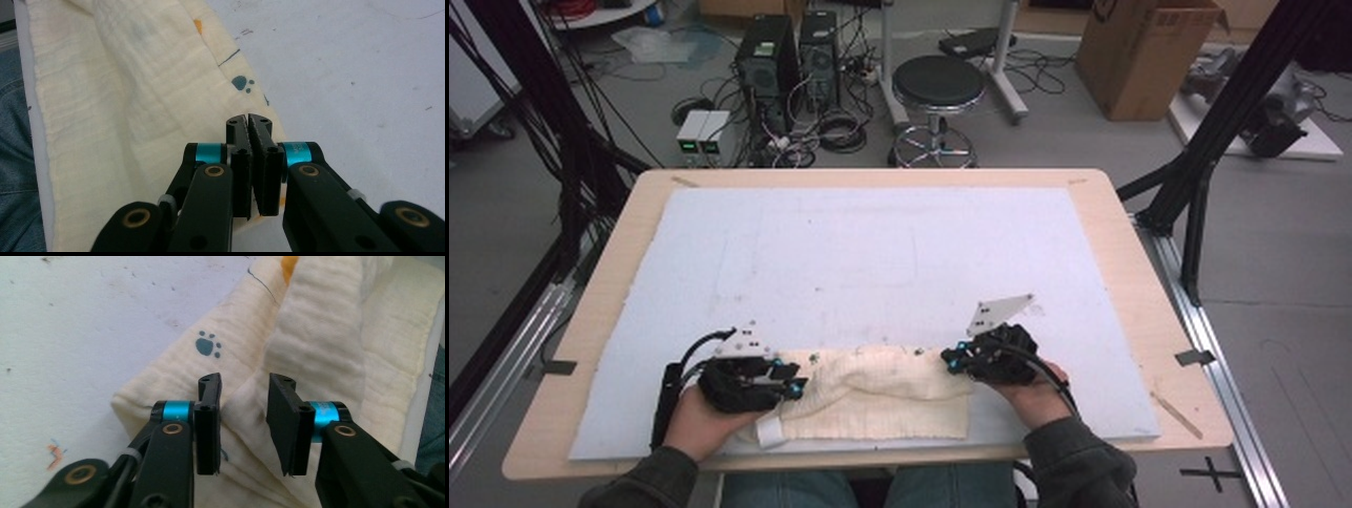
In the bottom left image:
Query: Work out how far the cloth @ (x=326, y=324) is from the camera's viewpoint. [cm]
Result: 11.6
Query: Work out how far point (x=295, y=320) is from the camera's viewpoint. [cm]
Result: 11.9
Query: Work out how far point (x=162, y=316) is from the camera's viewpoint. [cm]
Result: 14.8
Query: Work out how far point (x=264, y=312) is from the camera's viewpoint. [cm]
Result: 15.9
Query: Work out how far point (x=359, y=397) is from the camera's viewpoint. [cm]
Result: 11.5
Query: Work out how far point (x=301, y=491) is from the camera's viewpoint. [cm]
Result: 9.1
